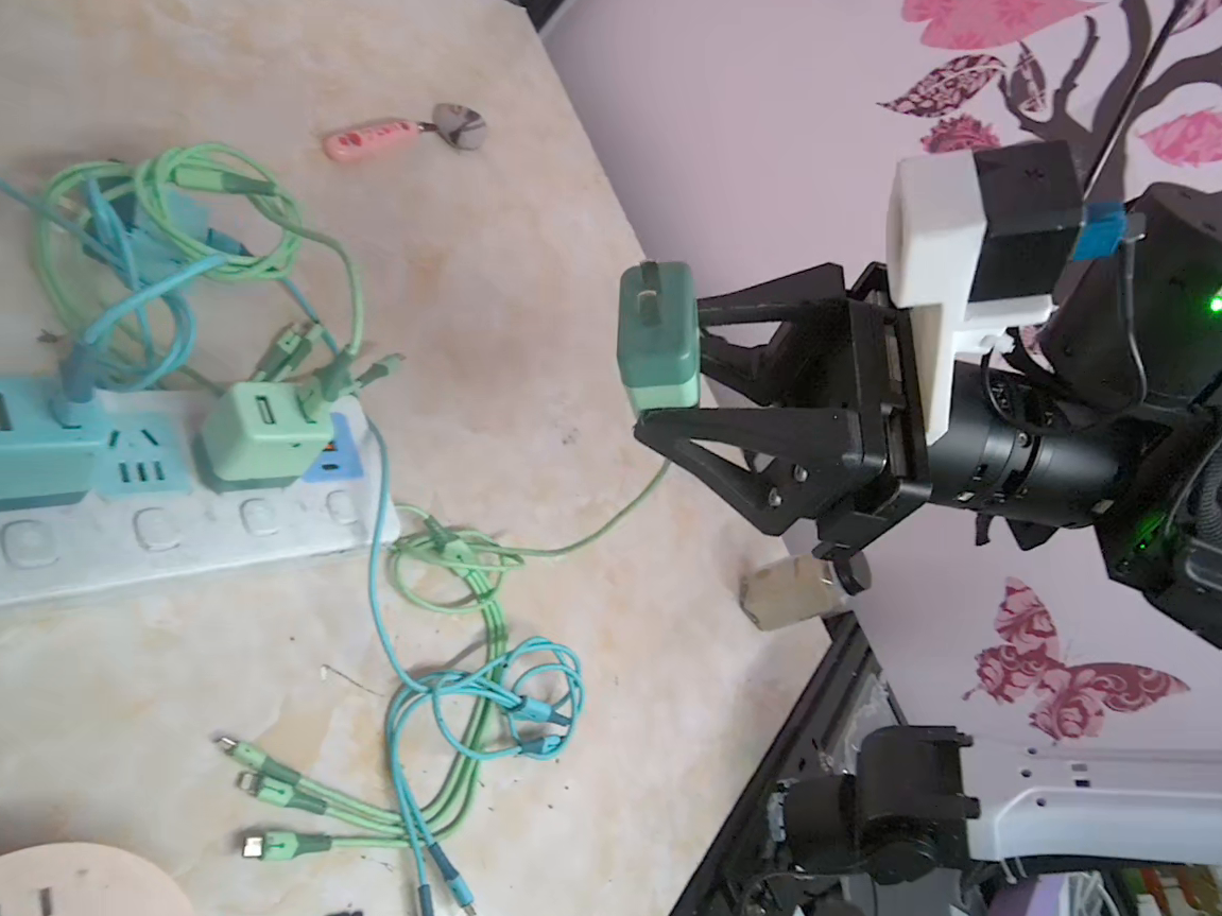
How wide do my fingers need to spread to hold the mint green plug located at (655, 291) in mm? Leave out the unit.
28

